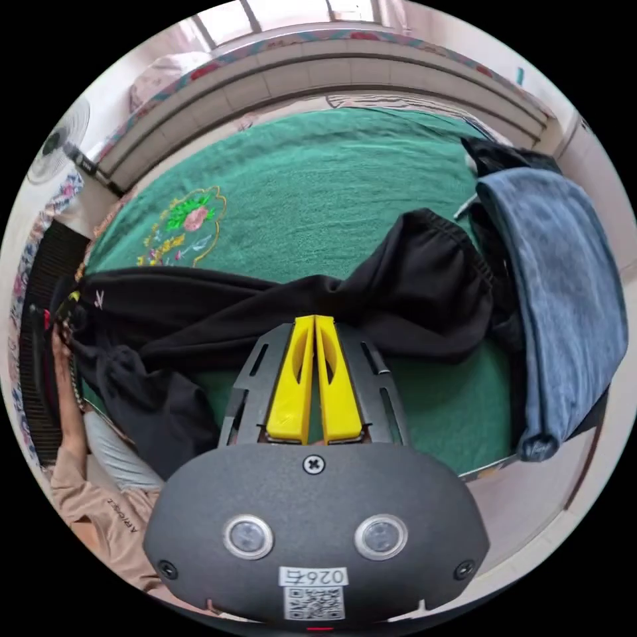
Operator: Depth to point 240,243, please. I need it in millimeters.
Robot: The camera is 275 millimeters from point 240,243.
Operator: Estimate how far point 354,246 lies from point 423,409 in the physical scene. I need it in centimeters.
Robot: About 23.2 centimeters, straight-line.
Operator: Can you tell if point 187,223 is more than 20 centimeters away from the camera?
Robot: Yes.
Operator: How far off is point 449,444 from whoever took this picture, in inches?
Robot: Approximately 6.9 inches.
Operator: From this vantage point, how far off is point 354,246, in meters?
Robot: 0.240 meters or so.
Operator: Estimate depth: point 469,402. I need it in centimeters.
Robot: Roughly 18.0 centimeters from the viewpoint.
